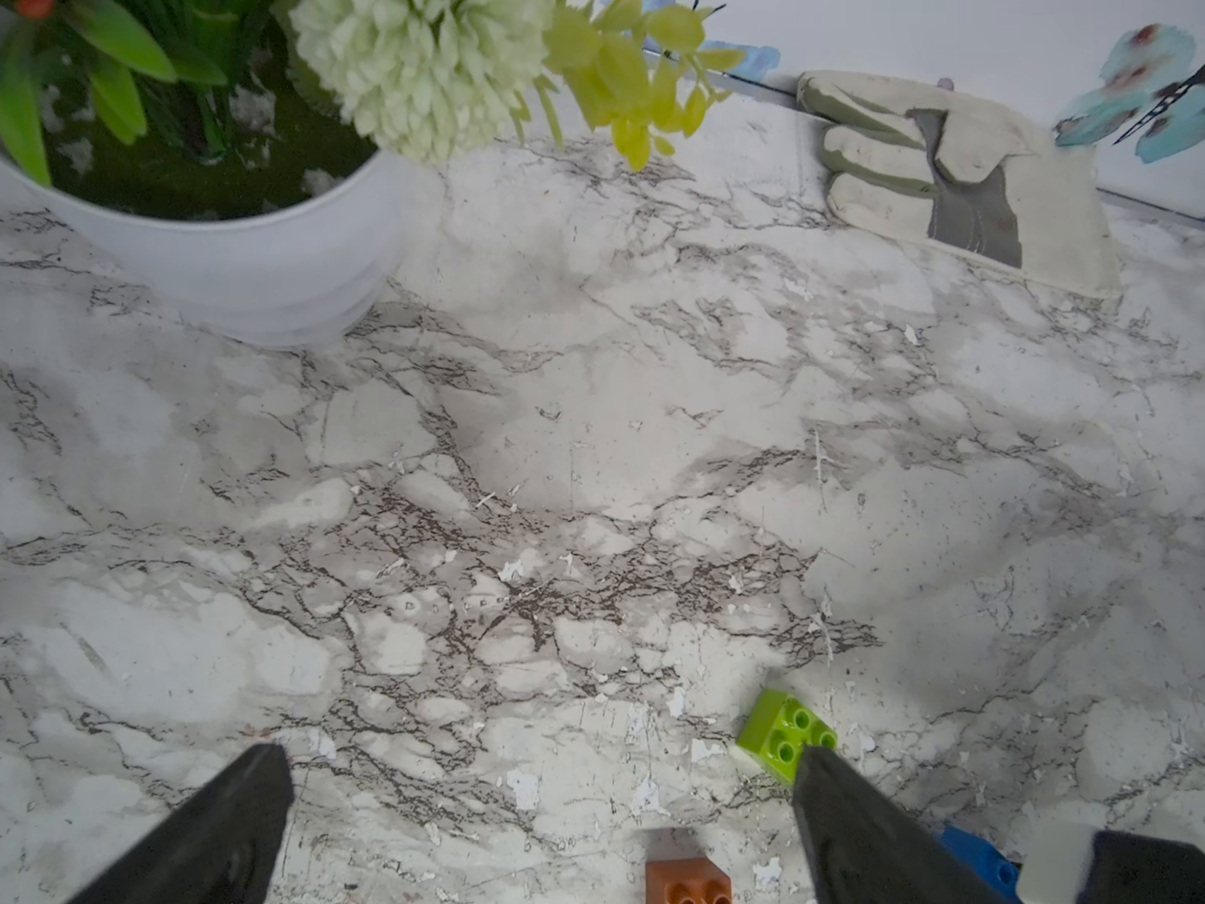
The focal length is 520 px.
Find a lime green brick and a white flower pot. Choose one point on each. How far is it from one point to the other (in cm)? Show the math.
Lime green brick: pixel (781, 725), depth ≈ 24.3 cm
White flower pot: pixel (276, 278), depth ≈ 16.3 cm
Gap across the image ≈ 25.8 cm
Depth gap = 24.3 − 16.3 = 8.0 cm
Straight-line distance = √(gap across the image² + depth gap²) = √(25.8² + 8.0²) = 27.0 cm
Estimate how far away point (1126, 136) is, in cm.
38.8
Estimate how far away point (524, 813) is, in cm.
22.8
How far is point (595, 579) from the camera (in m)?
0.256
